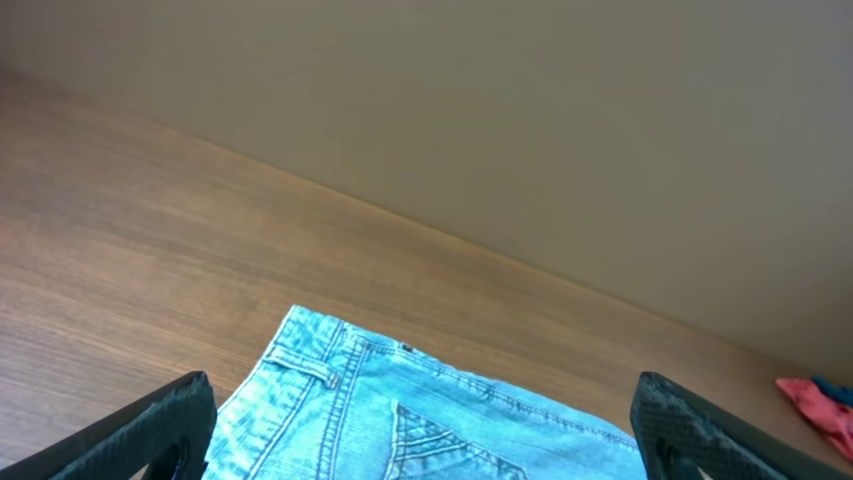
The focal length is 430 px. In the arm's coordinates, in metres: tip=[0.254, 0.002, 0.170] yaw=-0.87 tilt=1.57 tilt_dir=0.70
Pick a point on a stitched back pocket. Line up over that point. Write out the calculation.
Stitched back pocket: at (433, 455)
Spot straight below the gripper: below the image
Offset right in the image: about 0.079 m
Offset up in the image: about 0.129 m
Image right, in the arm's axes = (cos(yaw), sin(yaw)) = (cos(-0.87), sin(-0.87)) = (0.645, -0.764)
Image up, in the arm's axes = (-sin(yaw), cos(yaw)) = (0.764, 0.645)
Move = offset right * image right + offset up * image up = 0.079 * (0.645, -0.764) + 0.129 * (0.764, 0.645) = (0.150, 0.023) m
Target = tip + move = (0.254, 0.002) + (0.150, 0.023) = (0.404, 0.025) m
Distance to move = sqrt(0.150^2 + 0.023^2) = 0.152 m
Lined up before moving (within 0.02 m)? 0.152 >= 0.02, so no
